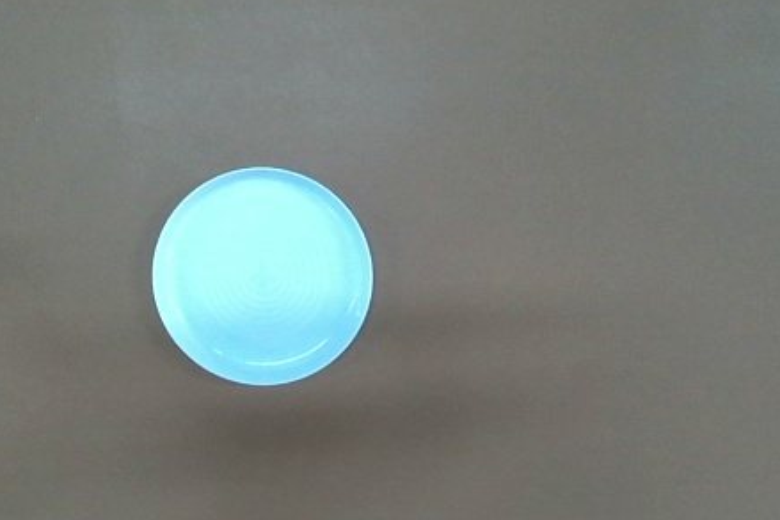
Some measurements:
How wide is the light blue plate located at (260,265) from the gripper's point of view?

About 0.183 m

